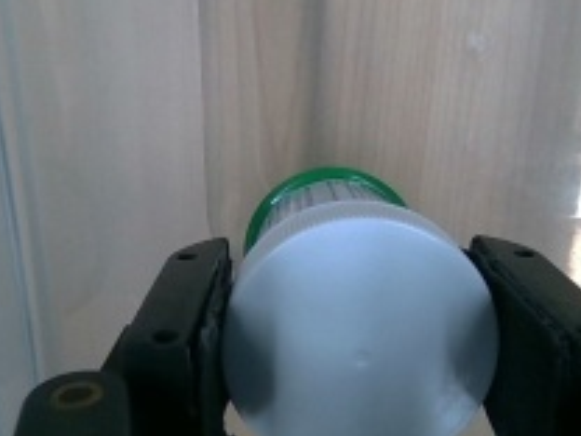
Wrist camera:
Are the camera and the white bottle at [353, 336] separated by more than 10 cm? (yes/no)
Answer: no
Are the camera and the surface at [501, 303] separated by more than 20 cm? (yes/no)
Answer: no
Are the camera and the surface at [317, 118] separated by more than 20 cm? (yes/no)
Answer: no
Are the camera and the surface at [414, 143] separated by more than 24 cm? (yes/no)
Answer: no
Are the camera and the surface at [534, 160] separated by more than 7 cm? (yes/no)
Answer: yes
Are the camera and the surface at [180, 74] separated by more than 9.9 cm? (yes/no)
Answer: yes
